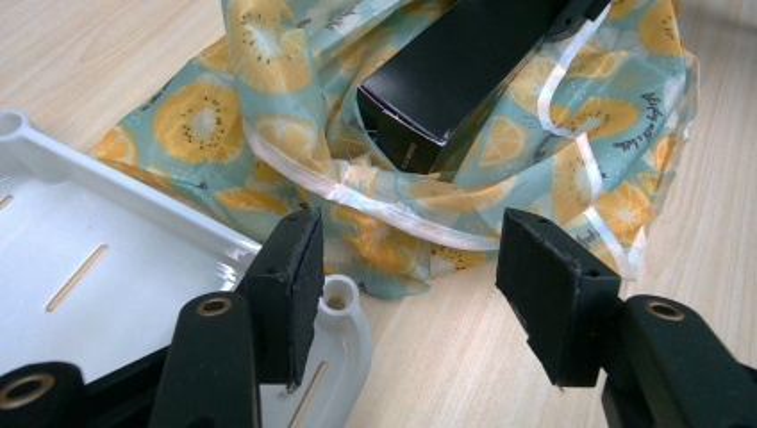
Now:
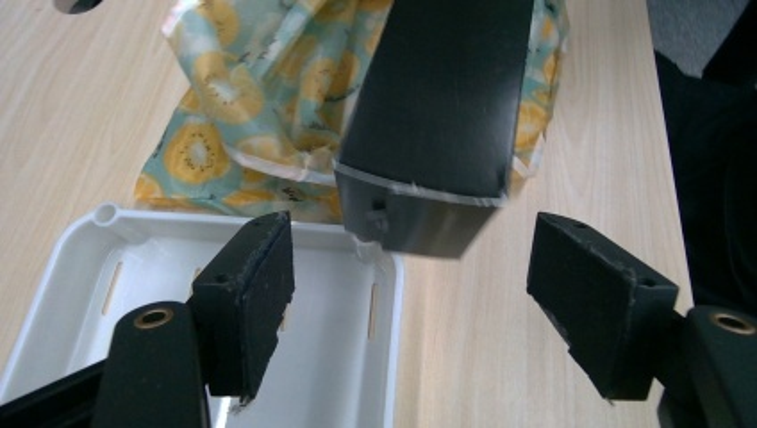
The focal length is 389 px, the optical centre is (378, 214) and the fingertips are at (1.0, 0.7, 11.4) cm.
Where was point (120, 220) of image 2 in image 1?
[23, 141]
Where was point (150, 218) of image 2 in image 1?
[75, 160]
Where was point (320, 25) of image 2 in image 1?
[401, 18]
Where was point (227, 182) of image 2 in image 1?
[229, 173]
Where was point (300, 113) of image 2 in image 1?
[345, 106]
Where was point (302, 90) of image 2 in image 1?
[357, 81]
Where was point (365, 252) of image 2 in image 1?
[331, 318]
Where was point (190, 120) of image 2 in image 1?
[206, 78]
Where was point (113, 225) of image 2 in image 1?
[11, 143]
